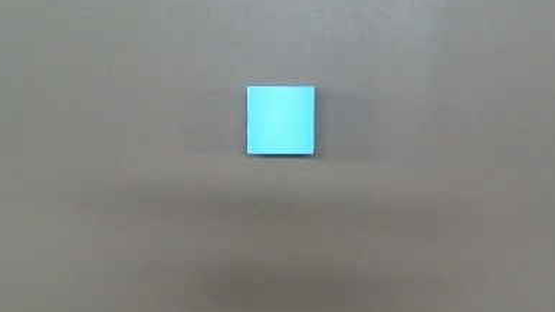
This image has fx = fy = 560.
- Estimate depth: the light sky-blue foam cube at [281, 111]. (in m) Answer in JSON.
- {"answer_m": 0.50}
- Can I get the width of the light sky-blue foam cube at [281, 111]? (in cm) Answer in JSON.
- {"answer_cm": 6}
